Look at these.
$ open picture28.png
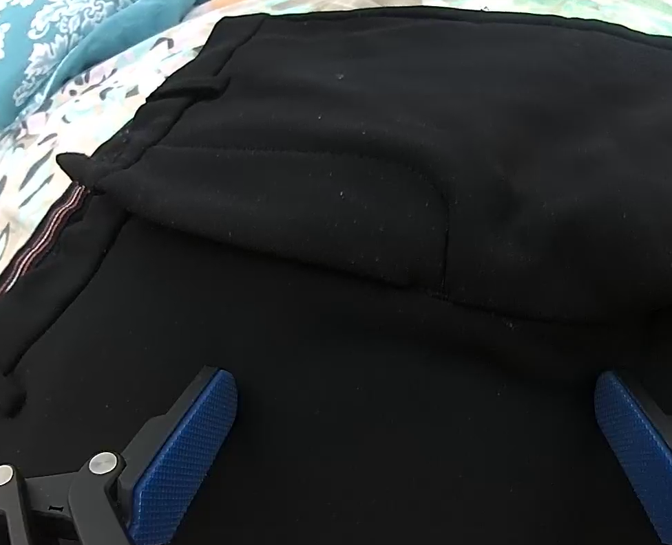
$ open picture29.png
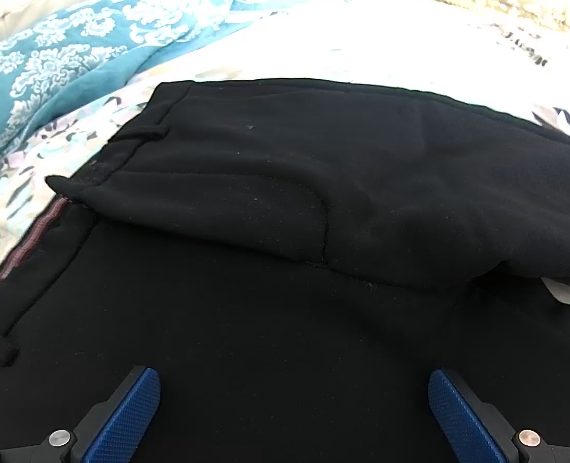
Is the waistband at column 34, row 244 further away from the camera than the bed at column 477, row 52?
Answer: no
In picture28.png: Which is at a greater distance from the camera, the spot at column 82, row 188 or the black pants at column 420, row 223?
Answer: spot at column 82, row 188
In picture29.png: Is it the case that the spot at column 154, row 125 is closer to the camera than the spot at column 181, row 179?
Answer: no
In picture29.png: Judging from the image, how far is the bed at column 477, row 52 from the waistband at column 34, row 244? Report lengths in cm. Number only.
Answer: 55.7
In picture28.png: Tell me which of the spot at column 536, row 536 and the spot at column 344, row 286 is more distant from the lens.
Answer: spot at column 344, row 286
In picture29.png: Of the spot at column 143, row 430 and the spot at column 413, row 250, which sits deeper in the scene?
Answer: spot at column 413, row 250
